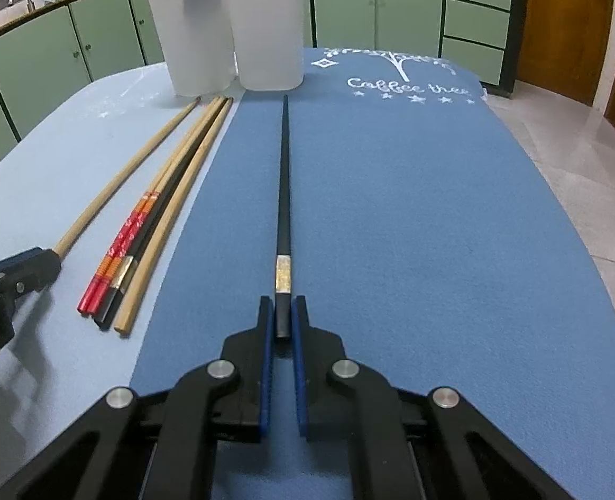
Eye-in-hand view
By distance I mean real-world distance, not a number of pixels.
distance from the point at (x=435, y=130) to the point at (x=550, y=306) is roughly 163 mm
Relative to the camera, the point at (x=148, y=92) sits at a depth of 324 mm.
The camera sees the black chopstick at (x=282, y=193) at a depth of 181 mm.
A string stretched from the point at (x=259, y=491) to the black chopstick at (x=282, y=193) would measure 148 mm.
